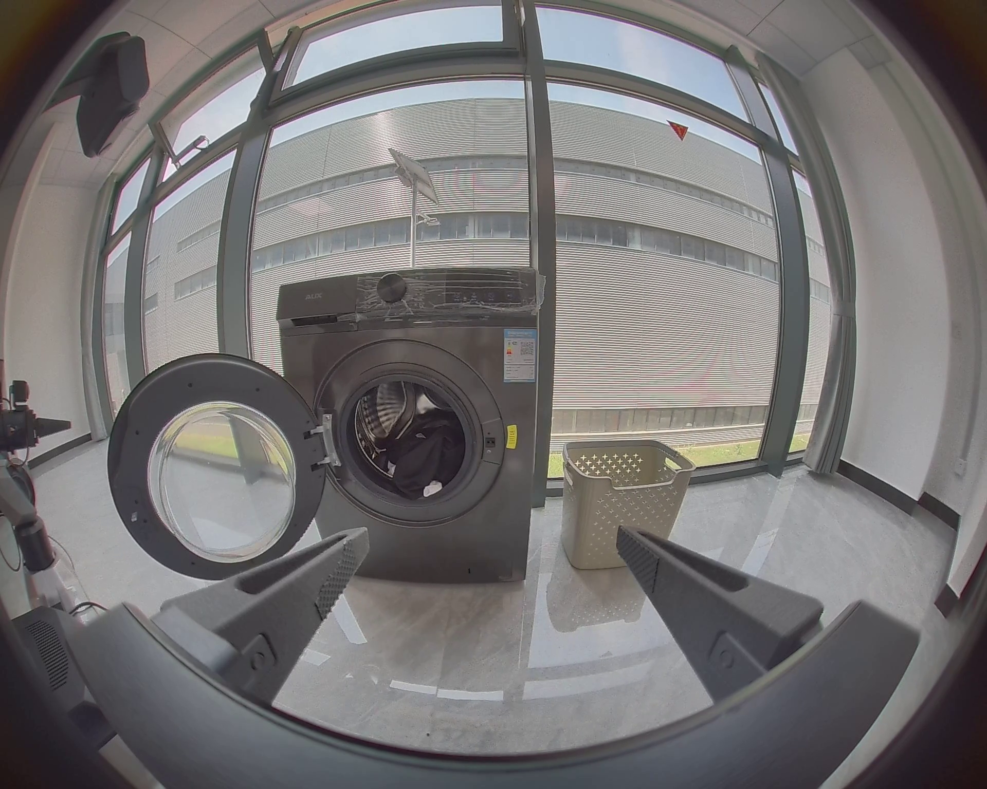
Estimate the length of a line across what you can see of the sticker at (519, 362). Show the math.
Physical size ≈ 10.8 cm
Edges: (519, 382), (520, 329)
Apparent size = √((520 − 519)² + (382 − 329)²) = 53 px
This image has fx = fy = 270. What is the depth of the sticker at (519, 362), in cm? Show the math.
Distance = focal length × physical size / apparent size = 270 × 10.8 / 53 = 55.0 cm
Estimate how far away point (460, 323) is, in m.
0.52
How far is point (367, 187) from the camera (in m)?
0.95
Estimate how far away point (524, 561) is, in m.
0.66
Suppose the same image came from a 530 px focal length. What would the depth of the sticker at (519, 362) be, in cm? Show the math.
Distance = focal length × physical size / apparent size = 530 × 10.8 / 53 = 108.0 cm
